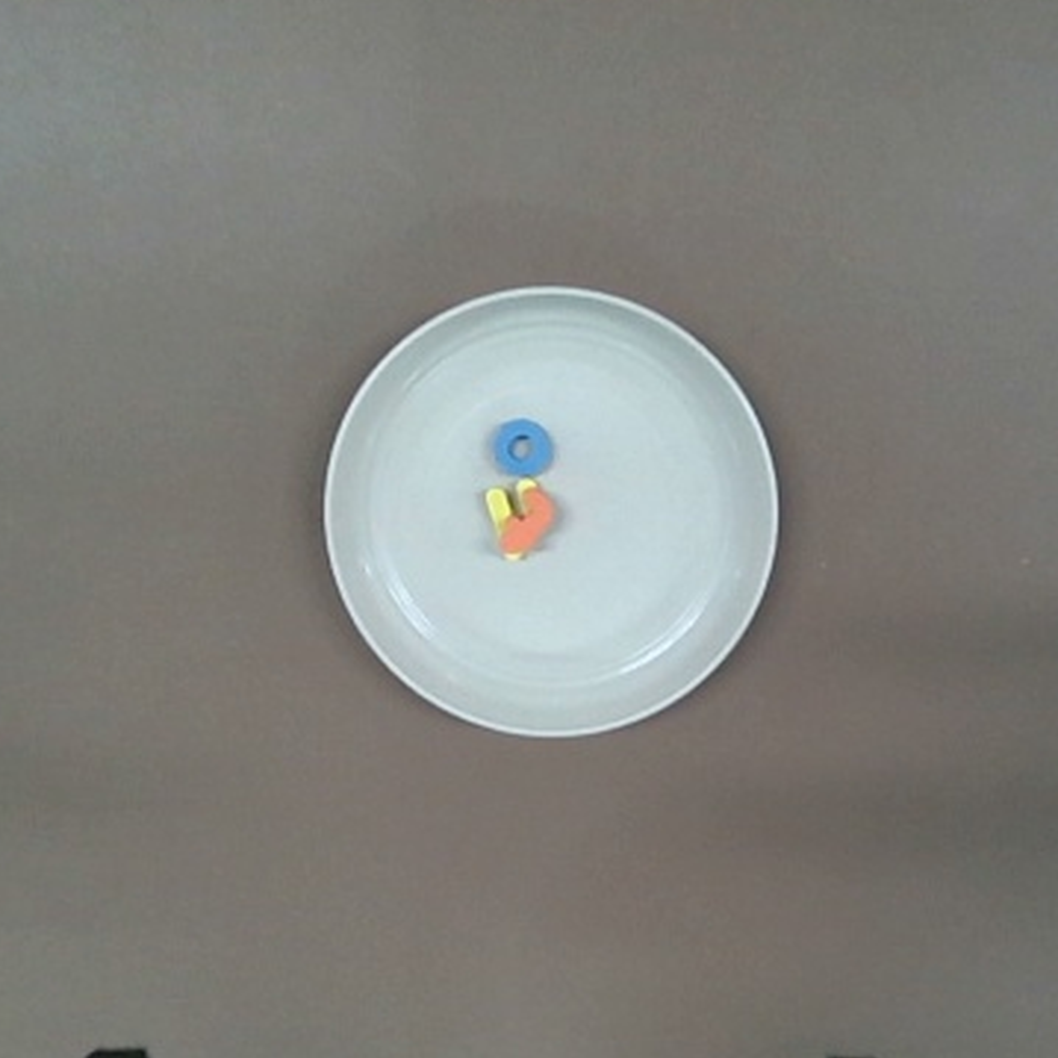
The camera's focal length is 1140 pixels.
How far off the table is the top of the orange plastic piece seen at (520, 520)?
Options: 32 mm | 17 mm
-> 17 mm
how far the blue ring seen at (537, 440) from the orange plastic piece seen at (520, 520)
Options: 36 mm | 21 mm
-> 36 mm
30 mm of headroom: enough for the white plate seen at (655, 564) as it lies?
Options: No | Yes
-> Yes
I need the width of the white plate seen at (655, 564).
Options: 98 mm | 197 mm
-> 197 mm
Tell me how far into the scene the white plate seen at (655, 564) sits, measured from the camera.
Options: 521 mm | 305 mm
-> 521 mm
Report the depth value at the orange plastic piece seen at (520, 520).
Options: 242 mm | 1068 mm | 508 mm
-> 508 mm
